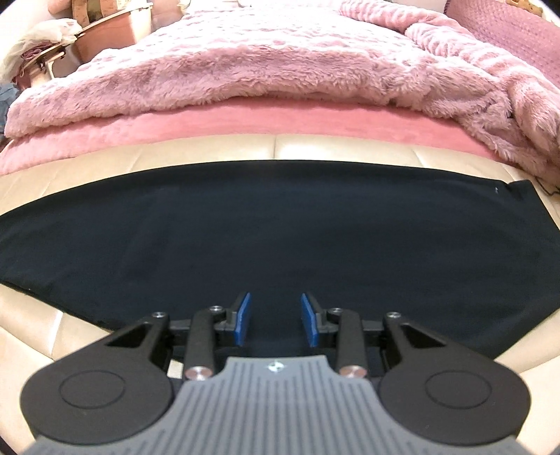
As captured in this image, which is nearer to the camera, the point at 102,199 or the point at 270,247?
the point at 270,247

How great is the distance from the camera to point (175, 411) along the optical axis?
0.138 ft

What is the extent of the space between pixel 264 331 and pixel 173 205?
0.157 metres

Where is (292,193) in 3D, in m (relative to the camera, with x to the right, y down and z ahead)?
(0.015, -0.041, 0.254)

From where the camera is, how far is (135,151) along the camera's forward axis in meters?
0.343

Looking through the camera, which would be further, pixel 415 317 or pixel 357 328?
pixel 415 317

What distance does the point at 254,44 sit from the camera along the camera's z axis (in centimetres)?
33.6

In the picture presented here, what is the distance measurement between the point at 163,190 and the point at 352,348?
25.5cm

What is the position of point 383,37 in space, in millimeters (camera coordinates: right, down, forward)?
(376, -701, 673)

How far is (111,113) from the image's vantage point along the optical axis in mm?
377

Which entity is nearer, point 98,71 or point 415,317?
point 415,317

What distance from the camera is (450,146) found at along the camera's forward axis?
0.336m

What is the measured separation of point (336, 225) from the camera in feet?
0.731

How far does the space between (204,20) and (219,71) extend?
1200 millimetres

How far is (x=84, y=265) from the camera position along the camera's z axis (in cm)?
20.8

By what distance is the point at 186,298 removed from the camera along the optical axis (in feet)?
0.620

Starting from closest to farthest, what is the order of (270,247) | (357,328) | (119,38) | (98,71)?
(357,328) → (270,247) → (98,71) → (119,38)

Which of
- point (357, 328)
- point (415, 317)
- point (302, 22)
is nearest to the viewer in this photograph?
point (357, 328)

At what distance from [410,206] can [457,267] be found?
7.8 centimetres

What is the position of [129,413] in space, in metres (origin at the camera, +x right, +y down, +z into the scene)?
(-0.031, 0.037, 0.038)

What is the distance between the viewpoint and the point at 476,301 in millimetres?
170

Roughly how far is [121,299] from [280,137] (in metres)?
0.272

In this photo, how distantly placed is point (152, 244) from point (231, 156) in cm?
15.1
